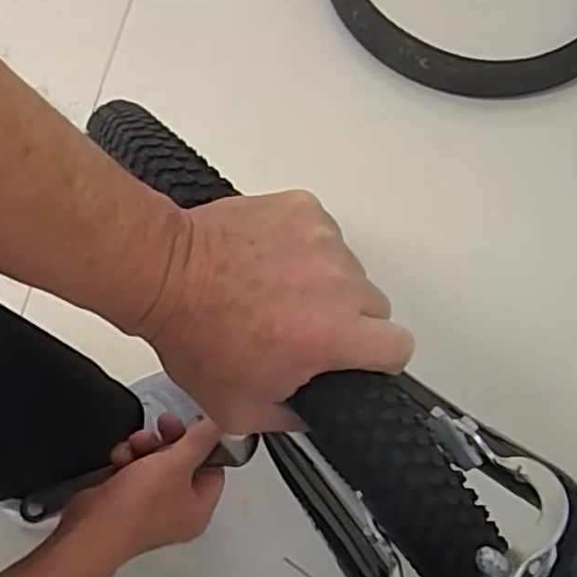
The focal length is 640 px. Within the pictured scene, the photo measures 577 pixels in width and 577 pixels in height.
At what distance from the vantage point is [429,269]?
0.93 m

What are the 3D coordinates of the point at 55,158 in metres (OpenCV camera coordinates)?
(-0.084, -0.047, 0.231)

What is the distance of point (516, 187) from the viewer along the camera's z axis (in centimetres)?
89.6

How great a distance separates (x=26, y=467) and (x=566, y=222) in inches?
29.13

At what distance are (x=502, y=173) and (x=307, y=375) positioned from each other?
717 millimetres

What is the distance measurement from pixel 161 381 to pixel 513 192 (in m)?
0.55

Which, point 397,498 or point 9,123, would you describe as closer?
point 9,123

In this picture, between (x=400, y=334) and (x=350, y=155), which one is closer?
(x=400, y=334)

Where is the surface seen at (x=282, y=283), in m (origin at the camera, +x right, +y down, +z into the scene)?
(-0.003, -0.002, 0.278)

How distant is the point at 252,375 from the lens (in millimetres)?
277

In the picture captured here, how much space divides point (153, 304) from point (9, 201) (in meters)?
0.08

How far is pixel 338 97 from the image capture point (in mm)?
958

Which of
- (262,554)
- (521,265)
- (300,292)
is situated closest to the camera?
(300,292)

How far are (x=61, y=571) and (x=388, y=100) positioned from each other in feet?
2.49

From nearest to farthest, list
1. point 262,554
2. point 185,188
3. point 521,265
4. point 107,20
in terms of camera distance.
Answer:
1. point 185,188
2. point 262,554
3. point 521,265
4. point 107,20

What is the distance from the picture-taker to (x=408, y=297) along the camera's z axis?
932 millimetres

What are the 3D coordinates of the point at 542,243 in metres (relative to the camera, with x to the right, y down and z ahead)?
(0.354, -0.062, 0.880)

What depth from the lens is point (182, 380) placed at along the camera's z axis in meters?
0.29

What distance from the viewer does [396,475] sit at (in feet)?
0.94

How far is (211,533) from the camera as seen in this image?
0.73 m

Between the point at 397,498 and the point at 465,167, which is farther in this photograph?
the point at 465,167

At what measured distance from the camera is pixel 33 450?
444 mm

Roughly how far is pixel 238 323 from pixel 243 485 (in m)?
0.50
